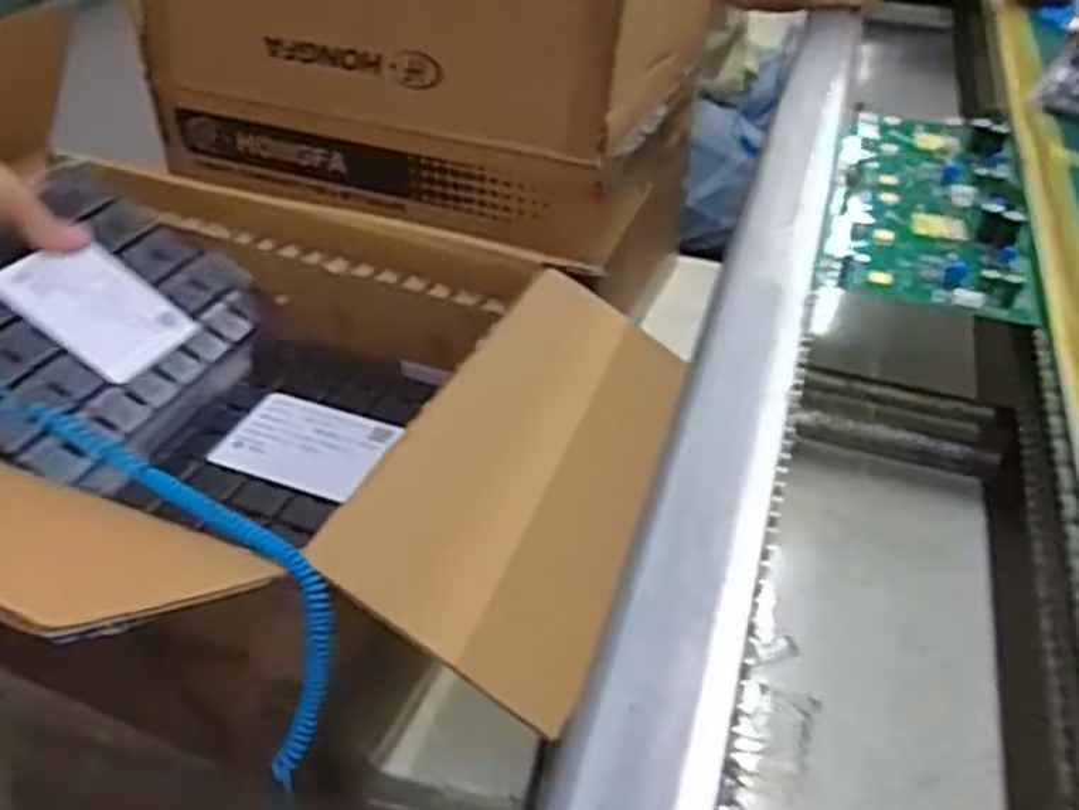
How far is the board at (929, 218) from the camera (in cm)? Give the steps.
Opposite edges: (817, 274), (1035, 274)
Actual size ≈ 14.0 cm
Apparent size = 1035 - 817 = 218 px
Focal length ≈ 960 px
Depth = focal length · actual size / apparent size = 960 · 14.0 / 218 = 61.7 cm
